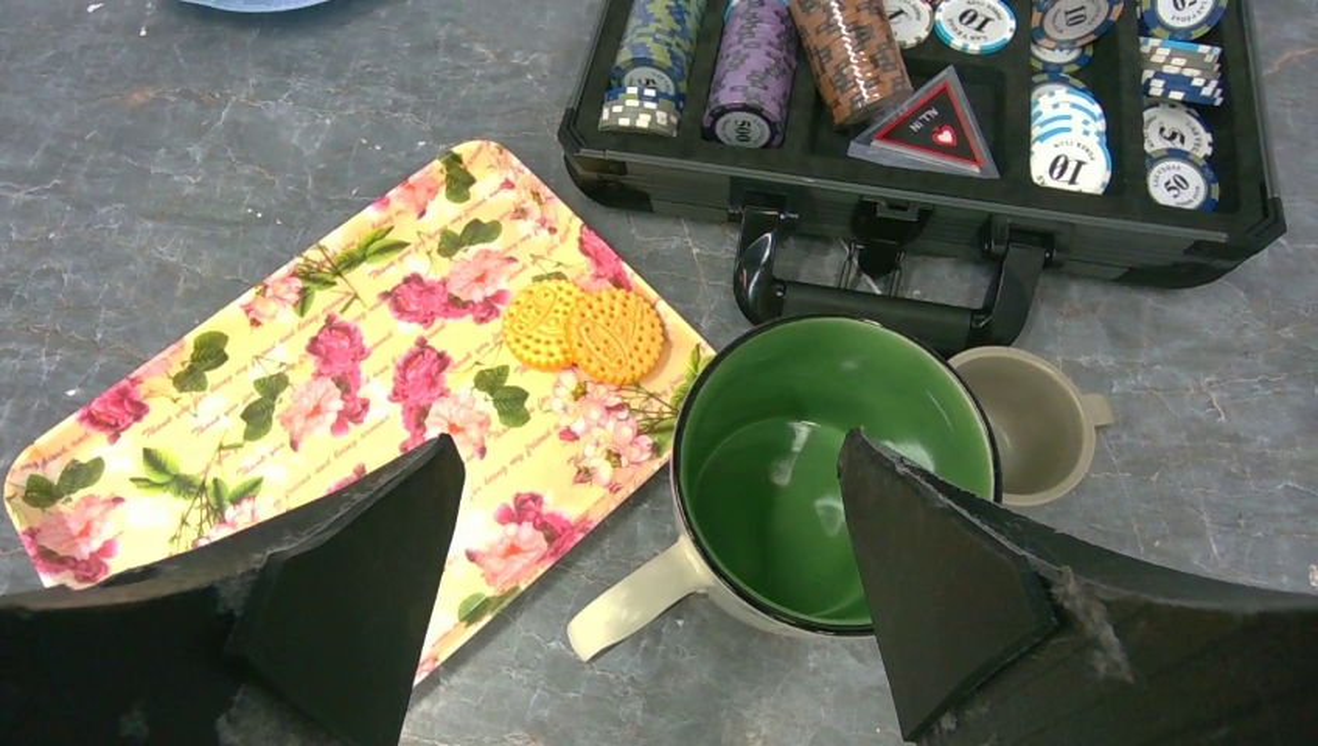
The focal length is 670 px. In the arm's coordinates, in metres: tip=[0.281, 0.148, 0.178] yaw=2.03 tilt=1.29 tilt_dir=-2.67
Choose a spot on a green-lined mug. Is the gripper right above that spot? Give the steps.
Green-lined mug: at (821, 376)
Spot straight below the gripper: (667, 556)
Error right in the picture: about 0.063 m
Error up in the picture: about 0.060 m
Picture right, in the arm's axes = (cos(yaw), sin(yaw)) = (cos(2.03), sin(2.03)) = (-0.443, 0.896)
Picture up, in the arm's axes = (-sin(yaw), cos(yaw)) = (-0.896, -0.443)
Move = error right * picture right + error up * picture up = 0.063 * (-0.443, 0.896) + 0.060 * (-0.896, -0.443) = (-0.082, 0.030) m
Target = tip + move = (0.281, 0.148) + (-0.082, 0.030) = (0.199, 0.178) m
Distance to move = sqrt((-0.082)^2 + 0.030^2) = 0.087 m
Lined up (within 0.02 m)? 0.087 >= 0.02, so no
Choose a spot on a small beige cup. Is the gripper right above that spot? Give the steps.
Small beige cup: at (1045, 418)
Spot straight below the gripper: (667, 556)
Error right in the picture: about 0.162 m
Error up in the picture: about 0.050 m
Picture right, in the arm's axes = (cos(yaw), sin(yaw)) = (cos(2.03), sin(2.03)) = (-0.443, 0.896)
Picture up, in the arm's axes = (-sin(yaw), cos(yaw)) = (-0.896, -0.443)
Move = error right * picture right + error up * picture up = 0.162 * (-0.443, 0.896) + 0.050 * (-0.896, -0.443) = (-0.117, 0.123) m
Target = tip + move = (0.281, 0.148) + (-0.117, 0.123) = (0.164, 0.271) m
Distance to move = sqrt((-0.117)^2 + 0.123^2) = 0.170 m
Lined up (within 0.02 m)? 0.170 >= 0.02, so no
